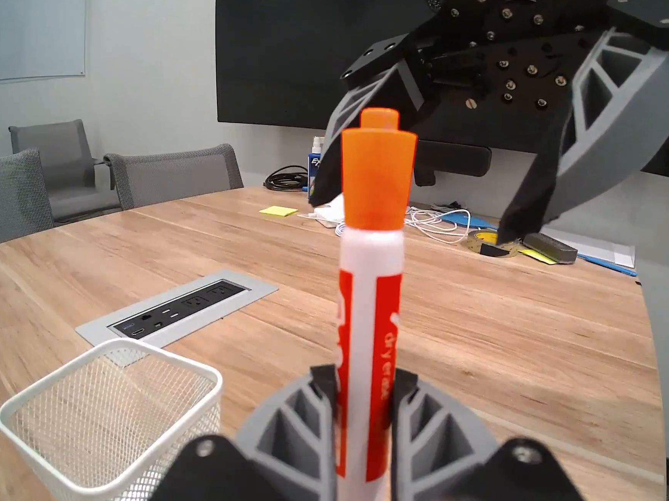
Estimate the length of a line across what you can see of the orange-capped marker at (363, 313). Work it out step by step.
Actual span ≈ 1.7 cm
Edges: (338, 313), (398, 315)
Apparent span = √((398 - 338)² + (315 - 313)²) = 60 px
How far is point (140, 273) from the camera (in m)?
0.569
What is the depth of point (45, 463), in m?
0.135
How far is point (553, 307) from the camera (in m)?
0.572
